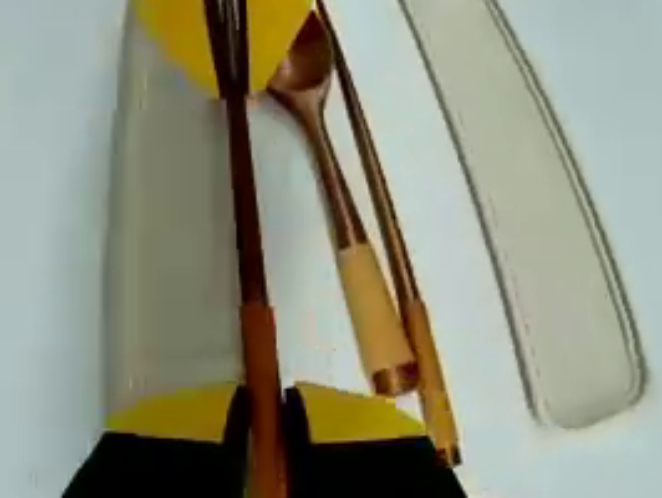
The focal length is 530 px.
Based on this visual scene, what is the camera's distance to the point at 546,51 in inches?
9.97

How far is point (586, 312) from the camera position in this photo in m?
0.20

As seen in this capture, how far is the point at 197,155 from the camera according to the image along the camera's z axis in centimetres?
20.5

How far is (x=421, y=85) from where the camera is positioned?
233mm

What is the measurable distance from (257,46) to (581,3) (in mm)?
240

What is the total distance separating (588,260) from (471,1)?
156 millimetres

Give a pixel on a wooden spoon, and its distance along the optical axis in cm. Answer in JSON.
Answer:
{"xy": [339, 205], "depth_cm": 20.0}

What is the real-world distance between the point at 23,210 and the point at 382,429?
0.17 metres

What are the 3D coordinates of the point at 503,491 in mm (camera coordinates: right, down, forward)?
(63, 89, 167)

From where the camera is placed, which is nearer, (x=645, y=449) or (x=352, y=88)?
(x=645, y=449)

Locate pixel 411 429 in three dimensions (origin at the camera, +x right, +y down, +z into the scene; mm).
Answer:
(15, 33, 91)

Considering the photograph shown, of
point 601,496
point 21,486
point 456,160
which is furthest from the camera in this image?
point 456,160

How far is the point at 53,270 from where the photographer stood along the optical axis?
0.587 ft

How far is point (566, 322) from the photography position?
0.637 feet

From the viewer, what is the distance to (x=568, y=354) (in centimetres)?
18.9

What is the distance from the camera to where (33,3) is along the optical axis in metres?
0.23

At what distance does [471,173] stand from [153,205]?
13.1 cm

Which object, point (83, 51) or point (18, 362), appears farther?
point (83, 51)
